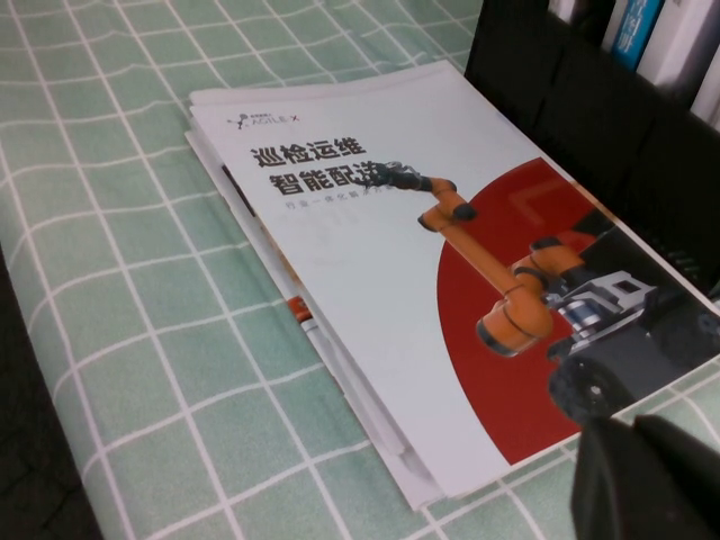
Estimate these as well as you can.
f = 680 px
The book located at (381, 259) is at a depth of 40.1 centimetres.
The checked cloth located at (111, 259) is at a depth of 38.8 centimetres.
Pixel (242, 137) has a depth from the camera of 46.4 centimetres.
